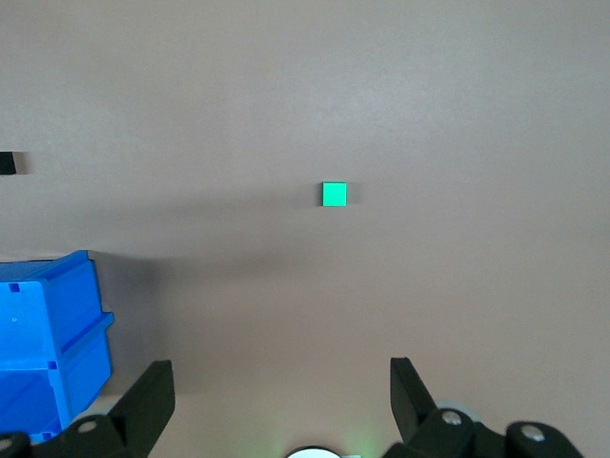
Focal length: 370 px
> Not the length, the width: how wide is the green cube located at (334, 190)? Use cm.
3.6 centimetres
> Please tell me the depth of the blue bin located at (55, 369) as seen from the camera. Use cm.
51.4 centimetres
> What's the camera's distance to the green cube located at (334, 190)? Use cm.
55.9 centimetres
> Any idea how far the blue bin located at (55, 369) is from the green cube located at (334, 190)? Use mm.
473 millimetres
